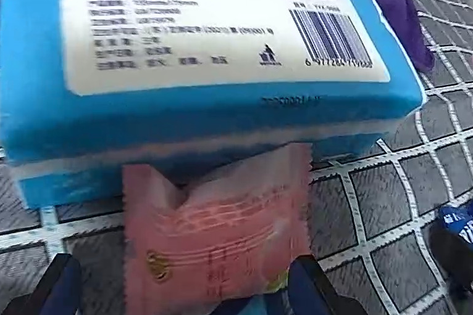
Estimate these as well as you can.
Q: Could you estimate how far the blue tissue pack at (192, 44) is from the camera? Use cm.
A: About 10.5cm.
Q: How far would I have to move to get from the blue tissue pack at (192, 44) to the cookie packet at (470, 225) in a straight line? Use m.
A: About 0.175m.
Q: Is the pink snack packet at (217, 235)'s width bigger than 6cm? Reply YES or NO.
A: NO.
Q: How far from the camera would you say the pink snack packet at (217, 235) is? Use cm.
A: About 11.6cm.
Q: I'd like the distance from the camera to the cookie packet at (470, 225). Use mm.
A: About 161mm.
